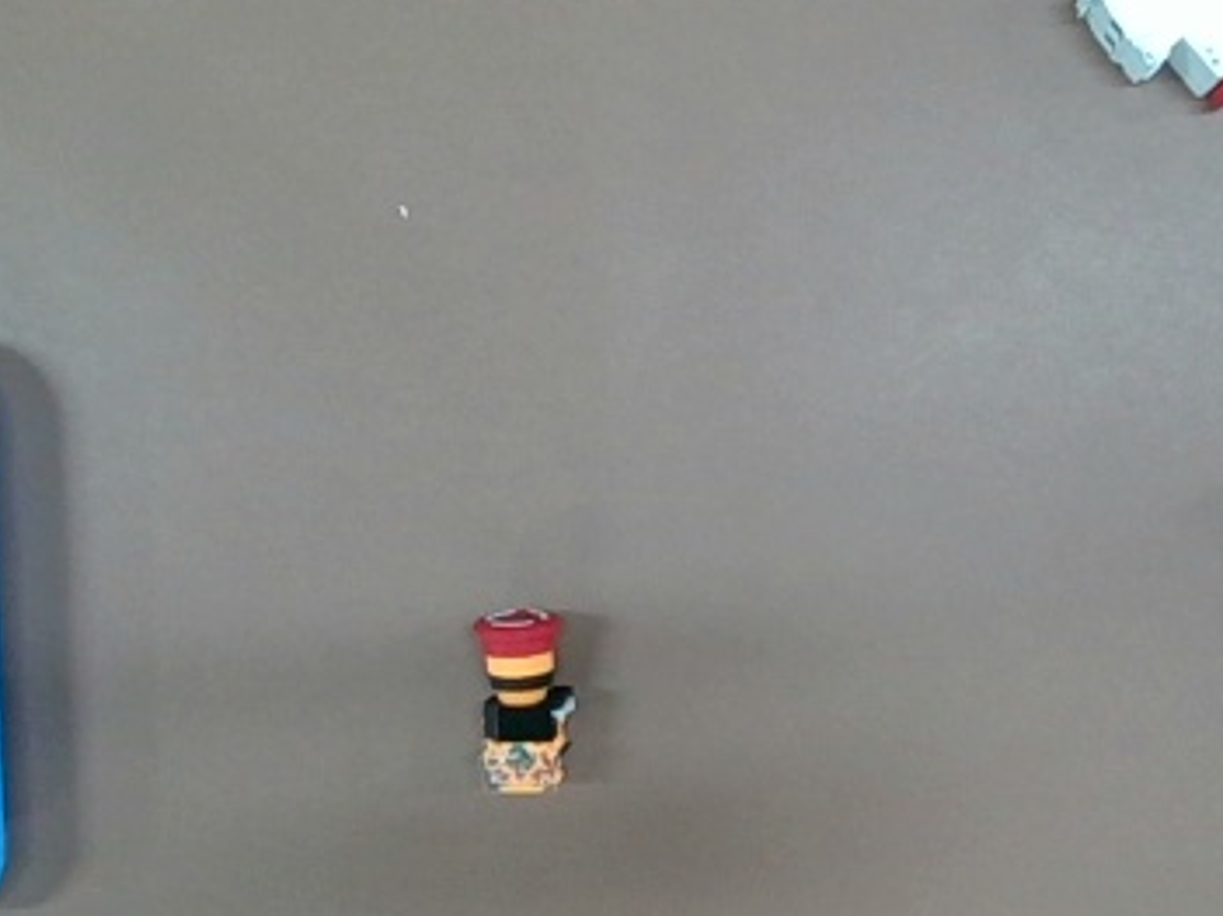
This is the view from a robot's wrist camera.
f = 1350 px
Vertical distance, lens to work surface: 600 mm
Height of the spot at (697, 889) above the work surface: 0 mm
